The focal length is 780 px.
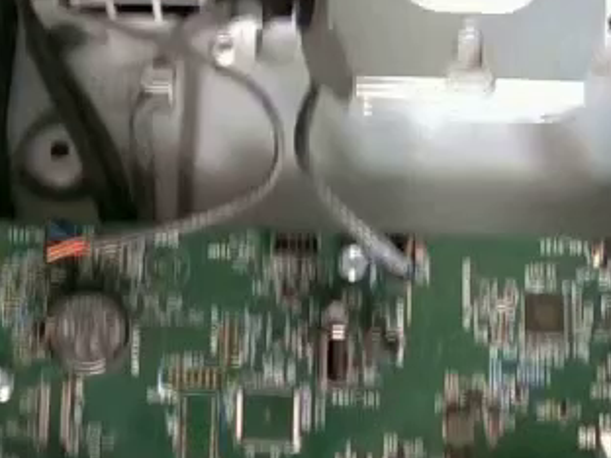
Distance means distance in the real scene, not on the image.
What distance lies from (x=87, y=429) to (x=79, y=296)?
0.036 m

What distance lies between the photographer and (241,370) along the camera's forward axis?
206 millimetres

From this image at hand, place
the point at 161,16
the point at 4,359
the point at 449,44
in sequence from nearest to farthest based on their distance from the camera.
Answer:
the point at 449,44, the point at 4,359, the point at 161,16

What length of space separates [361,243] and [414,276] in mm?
17

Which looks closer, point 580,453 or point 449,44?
point 449,44

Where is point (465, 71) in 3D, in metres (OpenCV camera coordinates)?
(0.027, -0.026, 0.139)

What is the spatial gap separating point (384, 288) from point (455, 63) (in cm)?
8.7

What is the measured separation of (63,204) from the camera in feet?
0.740

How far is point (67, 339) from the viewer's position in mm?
197

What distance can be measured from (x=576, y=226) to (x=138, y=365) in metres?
0.133

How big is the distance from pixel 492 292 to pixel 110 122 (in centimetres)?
12.1

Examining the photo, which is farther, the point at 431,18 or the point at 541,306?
the point at 541,306

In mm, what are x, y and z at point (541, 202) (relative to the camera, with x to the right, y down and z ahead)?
(68, -7, 238)

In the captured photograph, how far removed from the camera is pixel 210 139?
0.763 feet

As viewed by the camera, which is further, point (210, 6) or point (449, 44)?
point (210, 6)

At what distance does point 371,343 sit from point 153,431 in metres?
0.063

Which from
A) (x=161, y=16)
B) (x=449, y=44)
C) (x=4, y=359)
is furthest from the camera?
(x=161, y=16)

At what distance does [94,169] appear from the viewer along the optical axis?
0.221 metres

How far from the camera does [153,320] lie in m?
0.206

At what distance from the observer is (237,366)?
0.675 feet

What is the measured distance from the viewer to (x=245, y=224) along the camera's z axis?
22.5cm

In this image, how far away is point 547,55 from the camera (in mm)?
141

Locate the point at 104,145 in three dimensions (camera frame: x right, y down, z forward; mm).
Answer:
(-59, -24, 226)
